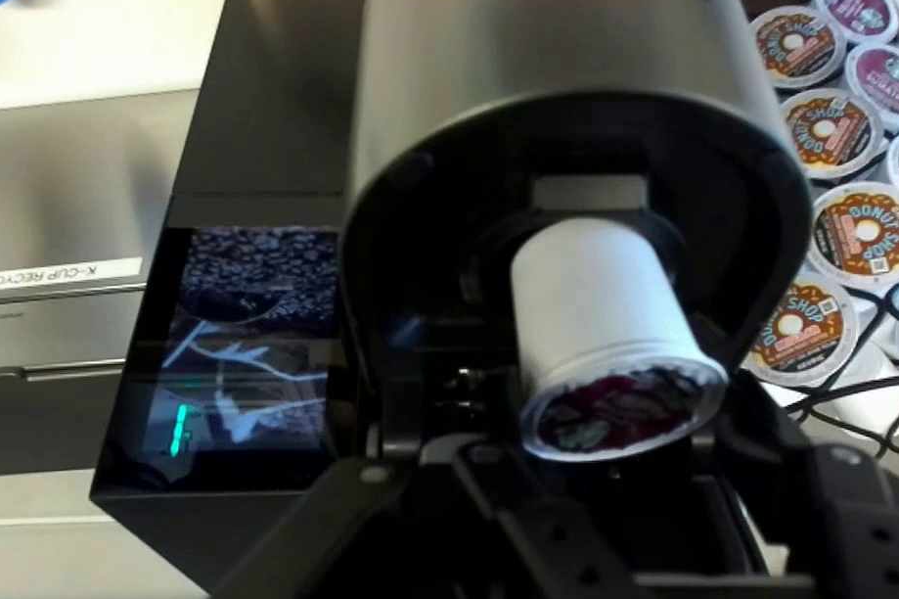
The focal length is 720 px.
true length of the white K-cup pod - 5.2cm.
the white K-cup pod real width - 3.5cm.
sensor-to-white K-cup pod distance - 14.7cm.
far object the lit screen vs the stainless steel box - The stainless steel box.
